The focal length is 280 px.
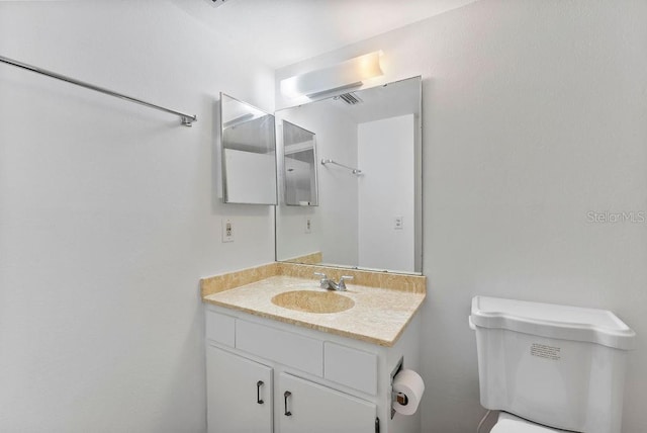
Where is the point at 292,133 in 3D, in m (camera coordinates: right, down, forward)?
(-0.21, -0.56, 1.86)

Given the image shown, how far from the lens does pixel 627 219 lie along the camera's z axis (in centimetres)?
108

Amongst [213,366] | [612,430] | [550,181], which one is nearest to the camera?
[612,430]

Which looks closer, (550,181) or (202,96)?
(550,181)

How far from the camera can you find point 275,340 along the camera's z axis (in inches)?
47.4

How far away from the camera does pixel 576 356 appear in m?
0.98

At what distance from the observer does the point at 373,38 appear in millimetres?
1585

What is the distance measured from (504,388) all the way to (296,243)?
1.29 m

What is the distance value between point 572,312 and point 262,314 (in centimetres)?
127

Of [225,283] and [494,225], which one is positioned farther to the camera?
[225,283]

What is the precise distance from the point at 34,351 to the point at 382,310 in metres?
1.27

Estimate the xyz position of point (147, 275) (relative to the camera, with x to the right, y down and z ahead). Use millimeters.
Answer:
(-778, 261, 1217)

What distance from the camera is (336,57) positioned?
5.62ft

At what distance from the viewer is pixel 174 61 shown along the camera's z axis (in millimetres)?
1329

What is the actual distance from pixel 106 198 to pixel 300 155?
109cm

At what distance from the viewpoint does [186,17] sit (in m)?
1.38

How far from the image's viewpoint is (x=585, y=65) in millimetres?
1129

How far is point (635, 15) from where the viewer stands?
1067mm

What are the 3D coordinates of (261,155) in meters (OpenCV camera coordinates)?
(-0.40, -0.39, 1.76)

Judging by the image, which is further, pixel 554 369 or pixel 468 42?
pixel 468 42

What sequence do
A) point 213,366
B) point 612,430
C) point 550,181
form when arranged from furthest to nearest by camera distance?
point 213,366 > point 550,181 > point 612,430

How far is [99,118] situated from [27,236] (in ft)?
1.59

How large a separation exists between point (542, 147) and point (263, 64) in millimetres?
1656
